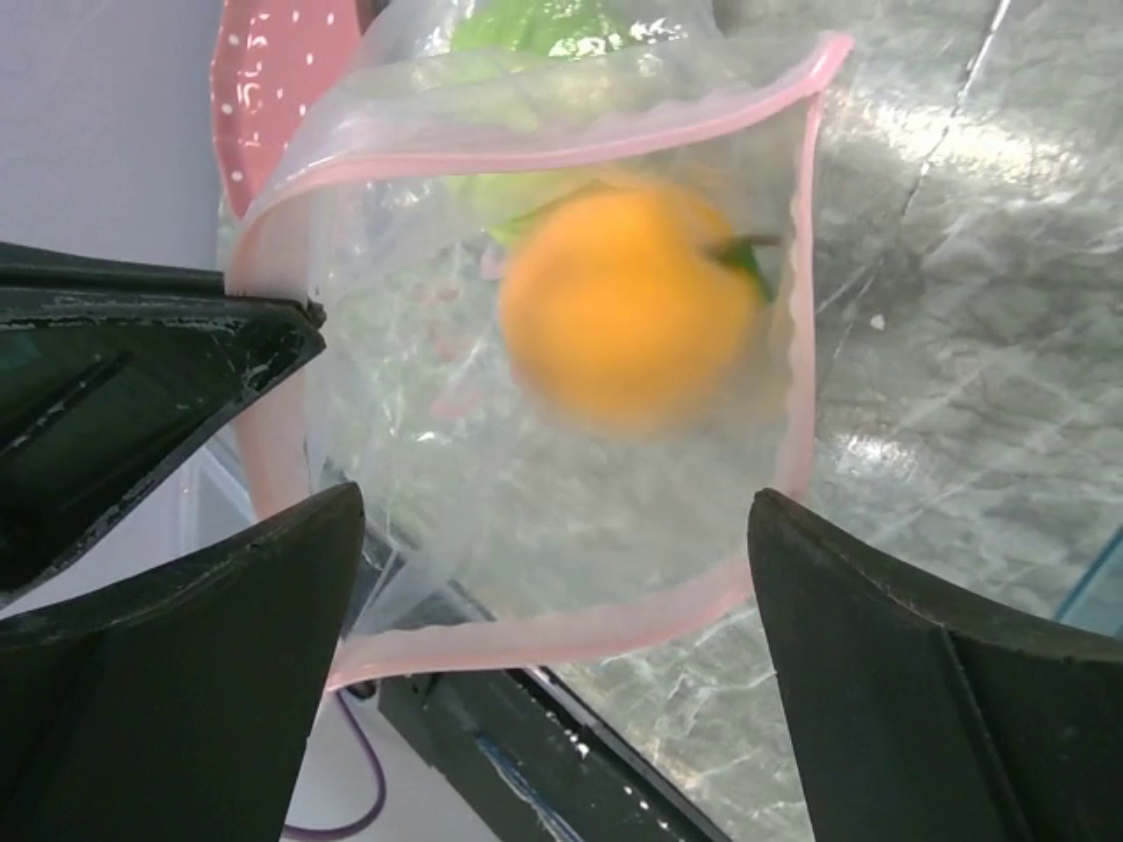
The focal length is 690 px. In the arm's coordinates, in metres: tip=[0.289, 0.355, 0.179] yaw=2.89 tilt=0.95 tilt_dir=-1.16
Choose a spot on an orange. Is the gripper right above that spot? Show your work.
Orange: at (625, 325)
Going straight down, the gripper lands at: (834, 408)
Gap right in the picture: about -0.021 m
Gap up in the picture: about 0.035 m
Picture right, in the arm's axes = (cos(yaw), sin(yaw)) = (cos(2.89), sin(2.89)) = (-0.969, 0.249)
Picture up, in the arm's axes = (-sin(yaw), cos(yaw)) = (-0.249, -0.969)
Move = gap right * picture right + gap up * picture up = -0.021 * (-0.969, 0.249) + 0.035 * (-0.249, -0.969) = (0.012, -0.039) m
Goal = tip + move = (0.289, 0.355) + (0.012, -0.039) = (0.301, 0.316) m
Distance to move = sqrt(0.012^2 + (-0.039)^2) = 0.041 m
Lined up (within 0.02 m)? 0.041 >= 0.02, so no
